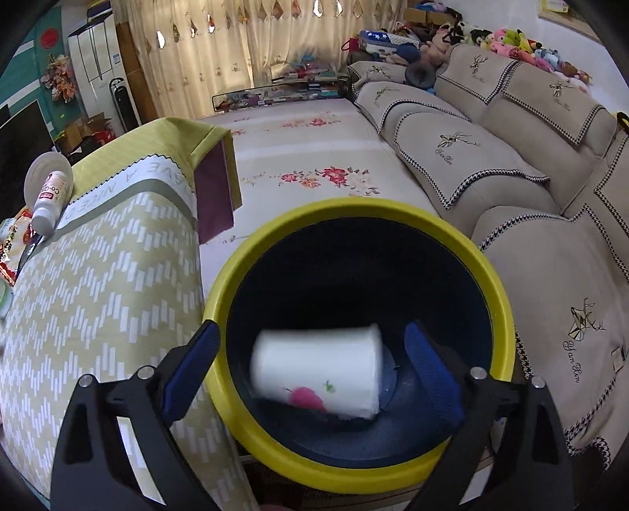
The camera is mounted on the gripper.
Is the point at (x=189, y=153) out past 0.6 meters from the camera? no
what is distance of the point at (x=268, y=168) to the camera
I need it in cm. approximately 112.8 centimeters
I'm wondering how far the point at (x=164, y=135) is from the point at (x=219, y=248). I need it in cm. approximately 58.9 centimeters
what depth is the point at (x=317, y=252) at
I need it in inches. approximately 9.2 inches
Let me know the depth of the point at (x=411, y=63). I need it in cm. approximately 130.0 centimeters
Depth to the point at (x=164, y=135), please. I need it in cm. approximately 24.3 centimeters
